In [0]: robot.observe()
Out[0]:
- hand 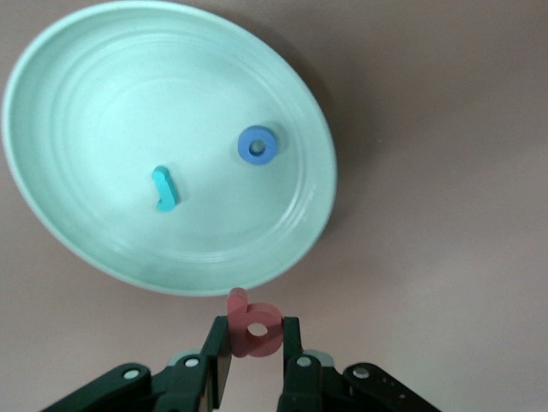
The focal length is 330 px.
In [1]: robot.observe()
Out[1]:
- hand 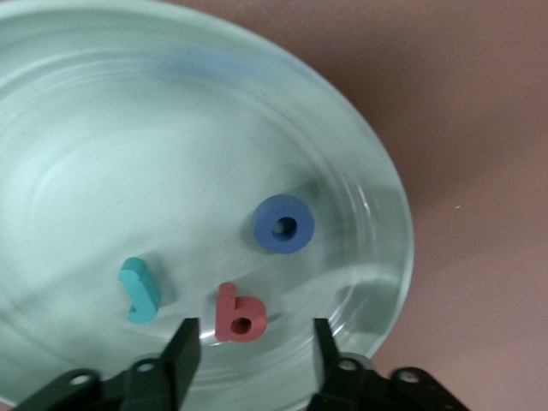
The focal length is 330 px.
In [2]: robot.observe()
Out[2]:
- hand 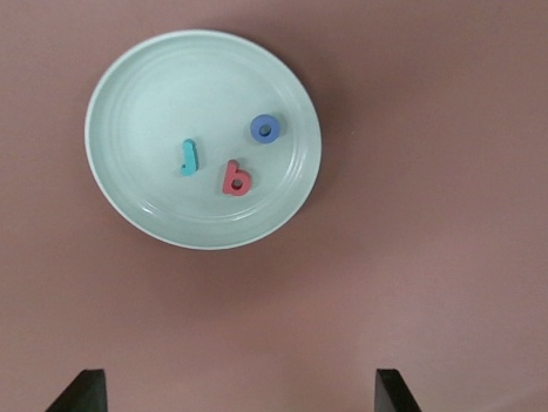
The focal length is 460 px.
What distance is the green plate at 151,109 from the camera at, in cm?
38.7 cm
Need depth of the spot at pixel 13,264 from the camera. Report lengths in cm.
45.5 cm
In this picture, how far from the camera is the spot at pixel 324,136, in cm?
41.1 cm
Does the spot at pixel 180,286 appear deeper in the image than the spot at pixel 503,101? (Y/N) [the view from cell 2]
Y
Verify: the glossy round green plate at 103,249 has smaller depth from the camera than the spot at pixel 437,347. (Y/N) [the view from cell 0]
Y
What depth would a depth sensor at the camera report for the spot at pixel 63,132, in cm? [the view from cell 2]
39.3 cm
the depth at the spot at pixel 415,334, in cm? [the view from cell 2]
53.6 cm
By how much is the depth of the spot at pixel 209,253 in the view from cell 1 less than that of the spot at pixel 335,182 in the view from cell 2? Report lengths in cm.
28.8 cm
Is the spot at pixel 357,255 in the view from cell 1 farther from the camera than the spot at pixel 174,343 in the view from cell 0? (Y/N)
N
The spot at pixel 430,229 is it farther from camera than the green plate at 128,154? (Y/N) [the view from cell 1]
Y
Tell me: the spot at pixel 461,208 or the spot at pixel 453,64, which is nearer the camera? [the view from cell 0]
the spot at pixel 453,64
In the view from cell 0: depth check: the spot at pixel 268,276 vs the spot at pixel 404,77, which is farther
the spot at pixel 268,276
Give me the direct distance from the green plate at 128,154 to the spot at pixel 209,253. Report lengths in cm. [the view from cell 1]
5.3 cm
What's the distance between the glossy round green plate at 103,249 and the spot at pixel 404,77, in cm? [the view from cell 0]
23.6 cm
